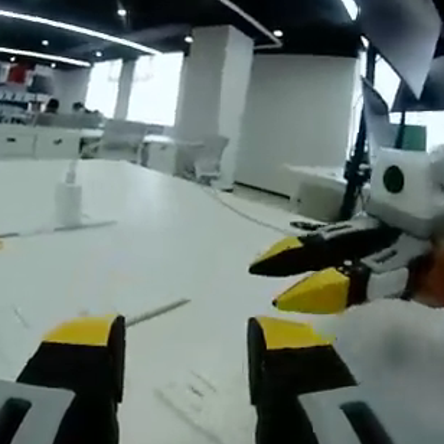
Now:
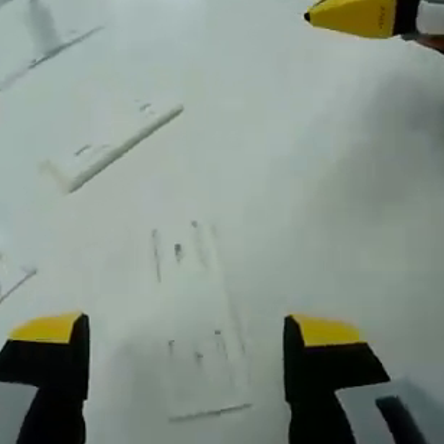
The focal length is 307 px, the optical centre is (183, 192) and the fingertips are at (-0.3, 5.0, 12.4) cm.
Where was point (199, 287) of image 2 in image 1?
[207, 418]
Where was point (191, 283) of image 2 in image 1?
[201, 415]
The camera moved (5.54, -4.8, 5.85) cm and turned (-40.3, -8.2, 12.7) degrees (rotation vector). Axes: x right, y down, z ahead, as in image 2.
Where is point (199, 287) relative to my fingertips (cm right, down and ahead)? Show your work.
In image 1: (207, 418)
Lens distortion: too large to triangulate
Depth ~ 16.0 cm
Right of the camera ~ 0.8 cm
Down from the camera ~ 5.1 cm
From the fingertips = (right, down, depth) - fingertips = (0.8, 5.1, 16.0) - (-0.3, 5.0, 12.4) = (1.1, 0.1, 3.6) cm
Between the fingers? no
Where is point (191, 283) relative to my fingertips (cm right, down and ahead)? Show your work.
In image 1: (201, 415)
Lens distortion: too large to triangulate
Depth ~ 16.2 cm
Right of the camera = (x - centre x) * depth / focal length = (191 - 183) * 16.2 / 307 = 0.4 cm
Down from the camera = (y - centre y) * depth / focal length = (283 - 192) * 16.2 / 307 = 4.8 cm
From the fingertips = (right, down, depth) - fingertips = (0.4, 4.8, 16.2) - (-0.3, 5.0, 12.4) = (0.7, -0.2, 3.8) cm
Between the fingers? no
